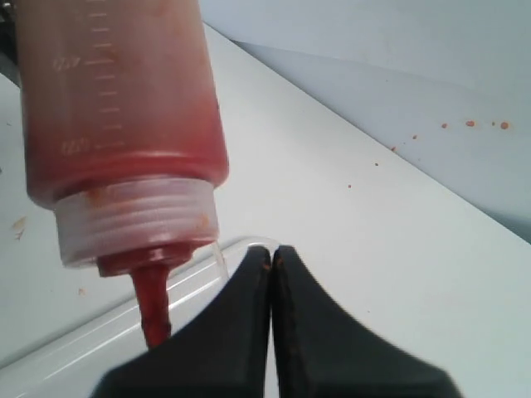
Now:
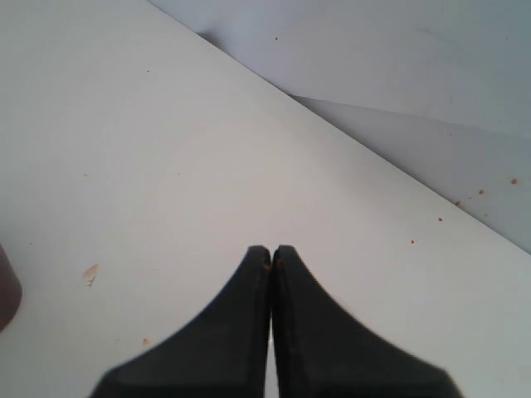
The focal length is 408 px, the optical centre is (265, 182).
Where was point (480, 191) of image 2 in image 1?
[414, 137]
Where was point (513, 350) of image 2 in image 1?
[436, 281]
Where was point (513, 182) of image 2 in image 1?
[444, 126]
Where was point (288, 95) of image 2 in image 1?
[230, 41]
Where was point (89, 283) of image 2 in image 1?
[17, 237]
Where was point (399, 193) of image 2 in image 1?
[339, 140]
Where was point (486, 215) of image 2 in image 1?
[419, 159]
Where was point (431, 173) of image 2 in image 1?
[370, 120]
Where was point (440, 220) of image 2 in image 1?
[376, 164]
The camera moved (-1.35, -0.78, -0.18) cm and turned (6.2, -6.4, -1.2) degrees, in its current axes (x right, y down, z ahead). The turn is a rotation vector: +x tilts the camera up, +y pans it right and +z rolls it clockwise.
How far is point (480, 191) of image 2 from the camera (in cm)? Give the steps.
Same point in image 1: (414, 137)
Lens distortion: small
Corrected for the turn = (414, 137) rotated by (-6.2, 6.4, 1.2) degrees = (468, 184)
Parallax in x = 468 − 480 = -12 px
Pixels from centre = 468 − 265 = 203 px
Depth = (focal length × move right − pixels from centre × move ahead) / parallax = (408 × (-1.35) − 203 × (-0.18)) / (-12) = (-550.8 − (-36.54)) / (-12) = -514.26 / (-12) = 42.9 cm
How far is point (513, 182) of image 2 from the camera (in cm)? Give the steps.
Same point in image 1: (444, 126)
Lens distortion: small
Corrected for the turn = (444, 126) rotated by (-6.2, 6.4, 1.2) degrees = (500, 173)
Parallax in x = 500 − 513 = -13 px
Pixels from centre = 500 − 265 = 235 px
Depth = (focal length × move right − pixels from centre × move ahead) / parallax = (408 × (-1.35) − 235 × (-0.18)) / (-13) = (-550.8 − (-42.3)) / (-13) = -508.5 / (-13) = 39.1 cm
